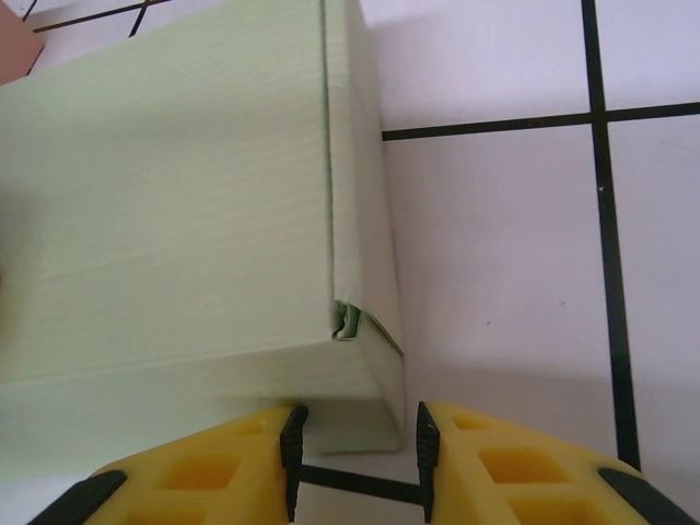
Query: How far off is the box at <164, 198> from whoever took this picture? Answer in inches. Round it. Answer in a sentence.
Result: I'd estimate 4 in.
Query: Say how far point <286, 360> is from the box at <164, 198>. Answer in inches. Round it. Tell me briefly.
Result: Around 2 in.
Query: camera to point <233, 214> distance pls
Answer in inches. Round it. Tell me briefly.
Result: Roughly 4 in.
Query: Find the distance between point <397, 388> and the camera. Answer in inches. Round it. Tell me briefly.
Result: Roughly 4 in from the viewpoint.
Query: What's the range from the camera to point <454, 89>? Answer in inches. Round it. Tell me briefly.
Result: Depth: 5 in.
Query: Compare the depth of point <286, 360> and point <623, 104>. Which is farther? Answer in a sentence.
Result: Point <623, 104> is further.
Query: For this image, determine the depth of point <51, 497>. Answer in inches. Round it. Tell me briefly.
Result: Somewhere near 5 in.
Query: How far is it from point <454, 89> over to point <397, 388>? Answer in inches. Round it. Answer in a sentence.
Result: I get 4 in.
